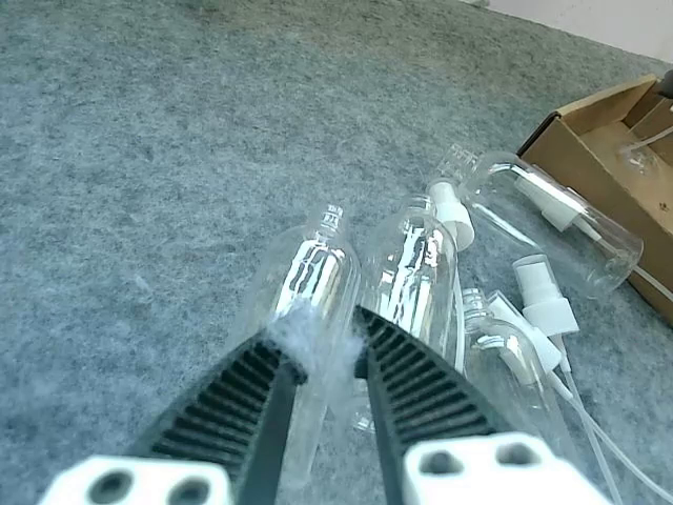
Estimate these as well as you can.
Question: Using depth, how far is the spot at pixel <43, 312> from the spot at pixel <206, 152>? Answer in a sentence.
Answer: The segment joining the spot at pixel <43, 312> and the spot at pixel <206, 152> has a length of 10.8 cm.

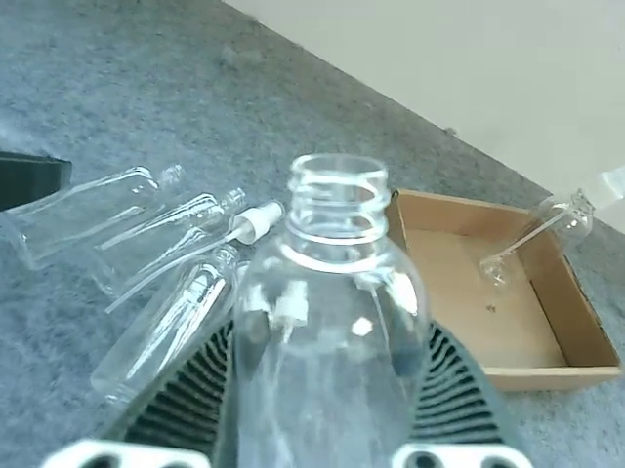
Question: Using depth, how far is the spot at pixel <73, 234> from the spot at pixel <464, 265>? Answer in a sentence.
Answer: The segment joining the spot at pixel <73, 234> and the spot at pixel <464, 265> has a length of 30.2 cm.

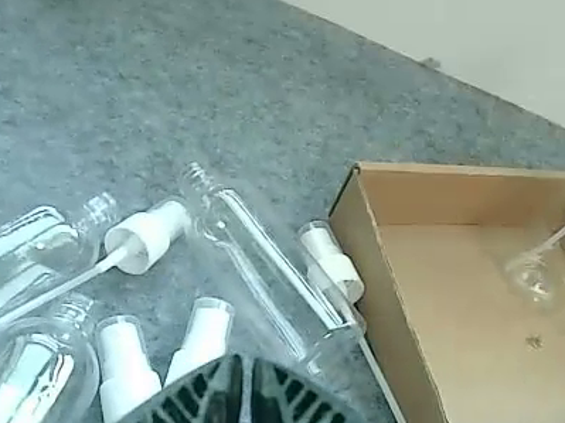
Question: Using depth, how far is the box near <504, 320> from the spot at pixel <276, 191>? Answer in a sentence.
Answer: The segment joining the box near <504, 320> and the spot at pixel <276, 191> has a length of 13.7 cm.

